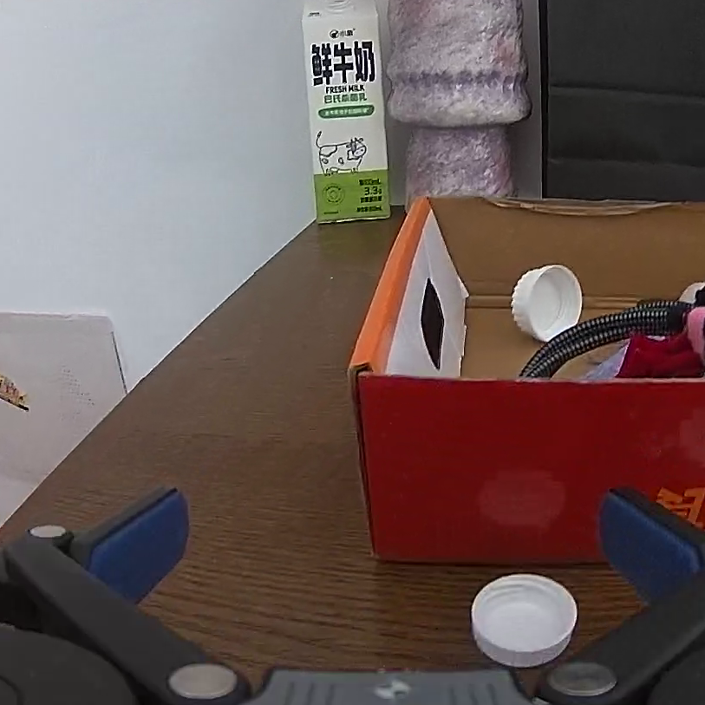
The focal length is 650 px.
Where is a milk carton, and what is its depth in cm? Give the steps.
Location: (349, 168)
Opposite edges: (308, 105), (383, 100)
Span in the image = √((383 - 308)² + (105 - 100)²) = 75 px
Physical span ≈ 7.1 cm
Depth = focal length × physical span / span in the image = 650 × 7.1 / 75 = 61.5 cm
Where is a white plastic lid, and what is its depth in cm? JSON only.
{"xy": [522, 615], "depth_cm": 17.1}
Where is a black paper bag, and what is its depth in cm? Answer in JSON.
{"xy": [676, 0], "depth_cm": 47.8}
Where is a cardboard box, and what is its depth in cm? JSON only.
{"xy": [479, 466], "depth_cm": 18.1}
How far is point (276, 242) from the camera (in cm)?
76.2
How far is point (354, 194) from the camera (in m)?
0.620
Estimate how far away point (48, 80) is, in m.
0.728
